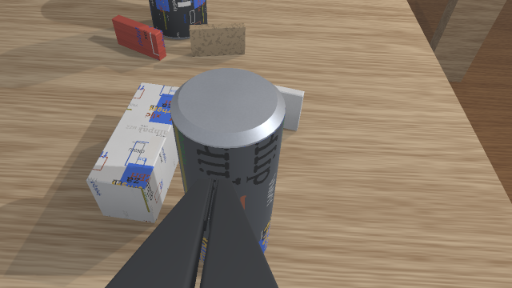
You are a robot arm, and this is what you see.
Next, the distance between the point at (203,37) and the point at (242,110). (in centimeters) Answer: 26
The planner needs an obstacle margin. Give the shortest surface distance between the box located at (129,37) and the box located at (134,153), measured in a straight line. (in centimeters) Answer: 9
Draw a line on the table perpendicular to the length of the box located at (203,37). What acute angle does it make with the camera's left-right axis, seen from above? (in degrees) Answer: 79
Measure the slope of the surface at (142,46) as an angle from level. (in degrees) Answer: 90
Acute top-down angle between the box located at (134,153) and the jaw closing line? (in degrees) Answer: 82
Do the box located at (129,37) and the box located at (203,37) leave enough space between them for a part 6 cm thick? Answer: No.
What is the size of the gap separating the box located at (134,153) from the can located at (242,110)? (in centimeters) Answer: 3
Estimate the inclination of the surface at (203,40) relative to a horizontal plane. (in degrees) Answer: 90
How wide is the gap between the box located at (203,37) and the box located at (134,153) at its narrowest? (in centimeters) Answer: 11
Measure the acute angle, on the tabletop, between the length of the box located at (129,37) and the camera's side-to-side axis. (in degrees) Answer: 29
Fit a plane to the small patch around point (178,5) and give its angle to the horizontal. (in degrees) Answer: 90
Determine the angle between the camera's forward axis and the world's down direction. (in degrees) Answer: 43
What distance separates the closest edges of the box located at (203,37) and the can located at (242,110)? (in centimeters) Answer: 20
